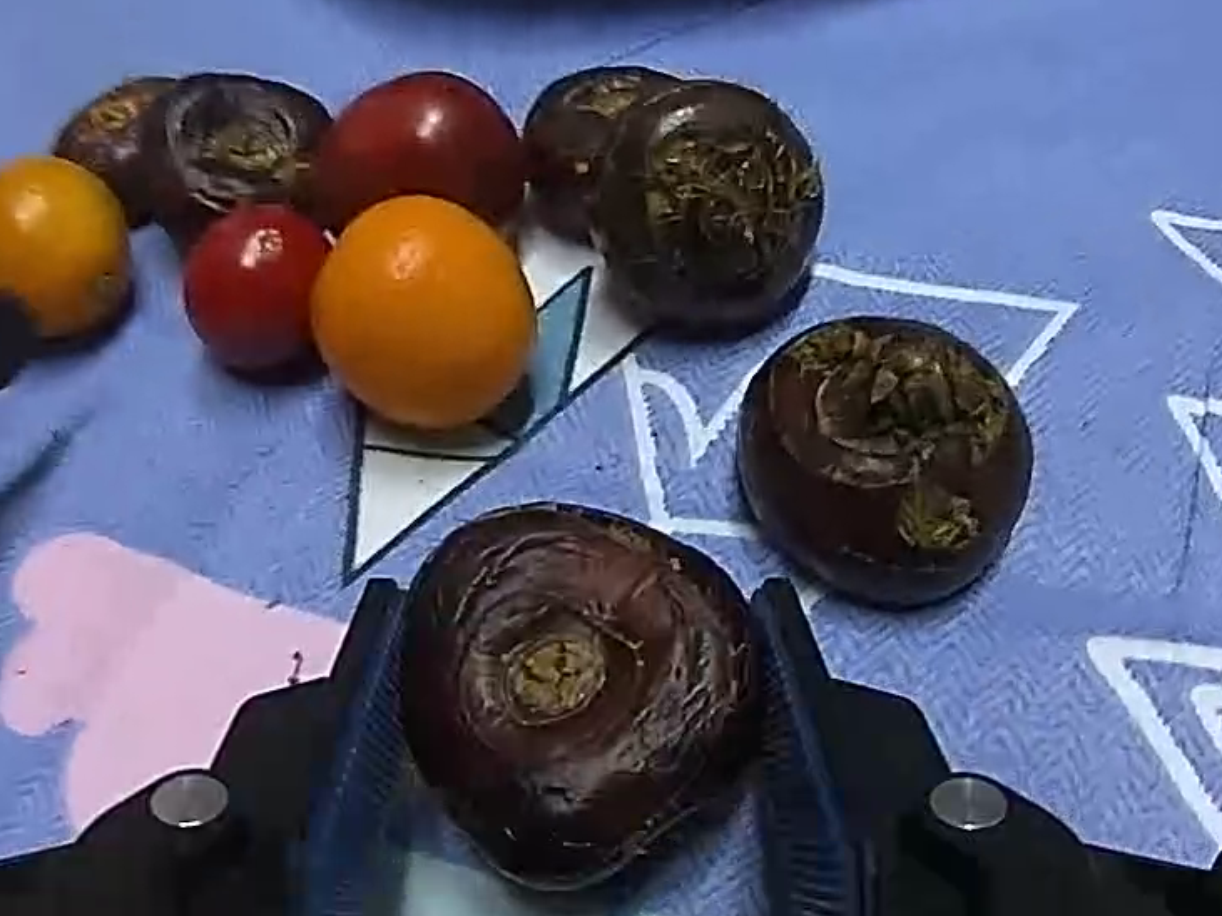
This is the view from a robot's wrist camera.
The dark brown chestnut at (580, 661) has a width of forty-one millimetres.
